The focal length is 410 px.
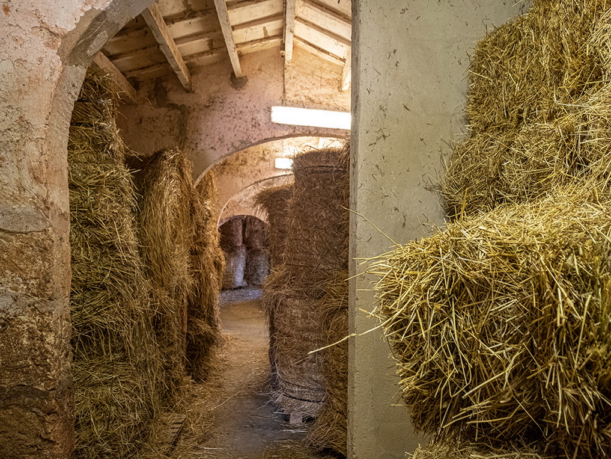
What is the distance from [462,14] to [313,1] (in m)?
2.76

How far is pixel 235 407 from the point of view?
392cm

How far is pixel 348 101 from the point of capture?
5.55 metres

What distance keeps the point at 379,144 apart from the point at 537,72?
0.69 metres

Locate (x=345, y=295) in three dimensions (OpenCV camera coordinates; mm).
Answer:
(292, 475, 2941)

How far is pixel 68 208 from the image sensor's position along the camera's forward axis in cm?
201

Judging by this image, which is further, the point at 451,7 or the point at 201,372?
the point at 201,372

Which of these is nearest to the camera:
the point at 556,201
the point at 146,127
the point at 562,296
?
the point at 562,296

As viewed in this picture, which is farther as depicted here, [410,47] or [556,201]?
[410,47]

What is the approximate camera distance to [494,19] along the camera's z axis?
2016 mm

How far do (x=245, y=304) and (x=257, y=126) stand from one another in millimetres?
5543

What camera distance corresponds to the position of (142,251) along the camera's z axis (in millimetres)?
3246

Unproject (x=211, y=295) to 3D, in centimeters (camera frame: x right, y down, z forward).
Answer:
(-113, 79, 489)

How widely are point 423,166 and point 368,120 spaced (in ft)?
1.15

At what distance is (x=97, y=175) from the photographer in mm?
2424

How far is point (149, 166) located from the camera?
352cm

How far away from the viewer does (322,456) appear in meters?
3.01

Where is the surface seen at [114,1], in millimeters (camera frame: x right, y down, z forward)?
(-874, -1042, 1856)

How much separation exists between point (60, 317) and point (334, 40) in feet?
14.2

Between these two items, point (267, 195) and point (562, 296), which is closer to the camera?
point (562, 296)

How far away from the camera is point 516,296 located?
2.98 feet

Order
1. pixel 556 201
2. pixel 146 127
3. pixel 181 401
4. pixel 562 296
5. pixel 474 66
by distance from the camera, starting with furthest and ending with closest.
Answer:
1. pixel 146 127
2. pixel 181 401
3. pixel 474 66
4. pixel 556 201
5. pixel 562 296

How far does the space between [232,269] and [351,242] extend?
10.5m
